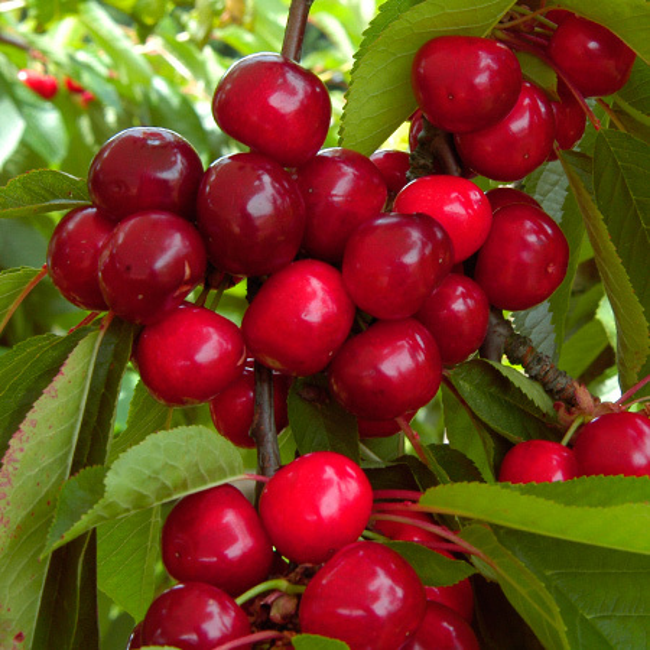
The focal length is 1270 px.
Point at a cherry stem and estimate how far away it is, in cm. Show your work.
Location: (270, 587)
Edge pixels: (236, 598), (304, 585)
Size in pixels = √((304 - 236)² + (598 - 585)²) = 69 px
Physical size ≈ 1.3 cm
Depth = focal length · physical size / size in pixels = 1270 · 1.3 / 69 = 23.9 cm
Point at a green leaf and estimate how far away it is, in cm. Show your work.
Location: (155, 477)
Edge pixels: (48, 536), (227, 441)
Size in pixels = √((227 - 48)² + (536 - 441)²) = 203 px
Physical size ≈ 3.7 cm
Depth = focal length · physical size / size in pixels = 1270 · 3.7 / 203 = 23.1 cm
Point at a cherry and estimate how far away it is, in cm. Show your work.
Location: (250, 214)
Edge pixels: (237, 153), (262, 275)
Size in pixels = √((262 - 237)² + (275 - 153)²) = 125 px
Physical size ≈ 2.4 cm
Depth = focal length · physical size / size in pixels = 1270 · 2.4 / 125 = 24.4 cm
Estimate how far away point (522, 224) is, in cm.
28.1
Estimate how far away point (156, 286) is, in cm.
24.3
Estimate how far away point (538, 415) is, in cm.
27.7
